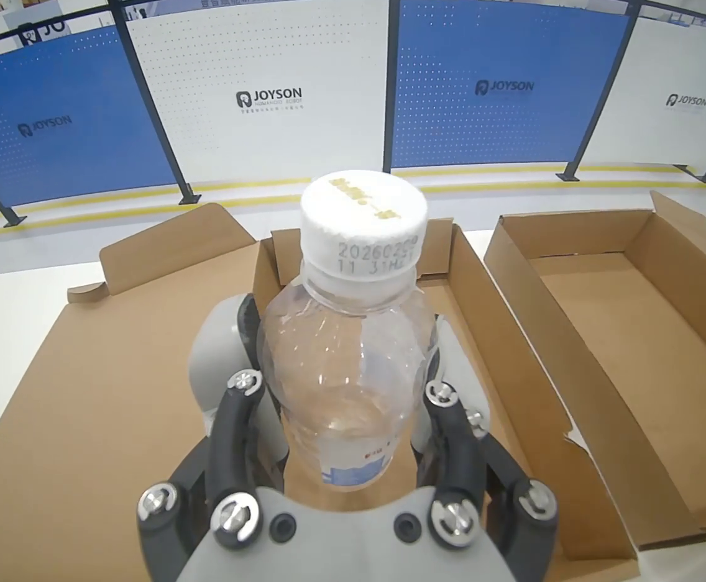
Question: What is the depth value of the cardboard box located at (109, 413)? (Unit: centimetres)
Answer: 21.7 centimetres.

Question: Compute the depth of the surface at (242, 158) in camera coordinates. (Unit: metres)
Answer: 2.164 metres.

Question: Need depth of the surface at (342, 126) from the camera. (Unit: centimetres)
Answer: 208.3 centimetres.

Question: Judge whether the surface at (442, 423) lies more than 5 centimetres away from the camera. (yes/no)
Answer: Yes.

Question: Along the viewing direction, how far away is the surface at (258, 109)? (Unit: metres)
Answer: 1.964 metres.

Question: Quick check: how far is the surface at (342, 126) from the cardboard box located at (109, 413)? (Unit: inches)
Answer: 87.6 inches.

